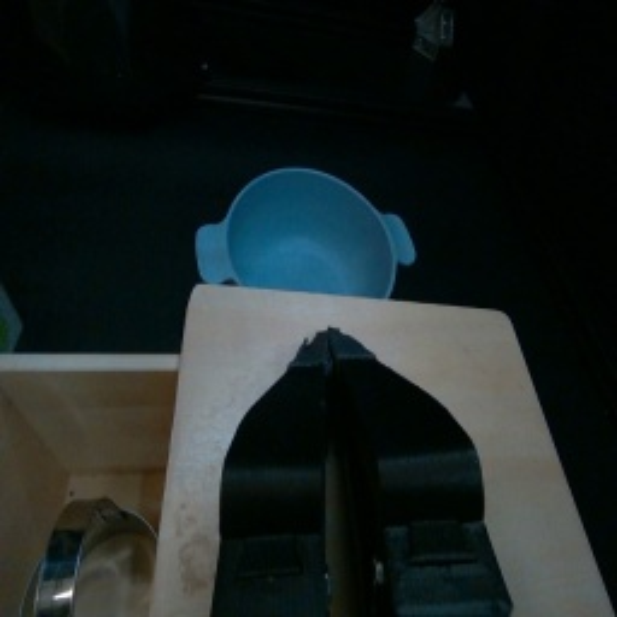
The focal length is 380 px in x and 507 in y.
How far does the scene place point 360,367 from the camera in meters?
0.110

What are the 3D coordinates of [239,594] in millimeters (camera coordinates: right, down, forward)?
(-12, 37, 64)

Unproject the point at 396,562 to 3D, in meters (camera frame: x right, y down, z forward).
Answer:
(0.016, 0.034, 0.068)

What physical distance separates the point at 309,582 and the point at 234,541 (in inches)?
0.59

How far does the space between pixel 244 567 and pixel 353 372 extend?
5.2cm

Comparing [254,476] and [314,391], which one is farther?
[314,391]

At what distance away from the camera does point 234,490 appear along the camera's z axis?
2.77 inches

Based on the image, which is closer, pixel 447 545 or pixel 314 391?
pixel 447 545

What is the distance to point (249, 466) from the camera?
72 millimetres

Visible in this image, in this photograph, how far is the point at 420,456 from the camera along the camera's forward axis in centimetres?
7.3

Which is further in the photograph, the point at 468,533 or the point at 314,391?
the point at 314,391

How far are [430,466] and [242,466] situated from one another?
0.118ft

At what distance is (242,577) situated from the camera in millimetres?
66

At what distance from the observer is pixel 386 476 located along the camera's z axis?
72 millimetres

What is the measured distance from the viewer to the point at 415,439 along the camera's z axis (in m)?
0.077

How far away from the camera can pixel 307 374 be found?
0.107m

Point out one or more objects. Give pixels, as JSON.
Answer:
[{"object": "blue-grey bowl", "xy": [295, 234]}, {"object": "wooden box", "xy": [502, 415]}]

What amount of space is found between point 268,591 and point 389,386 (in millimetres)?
48
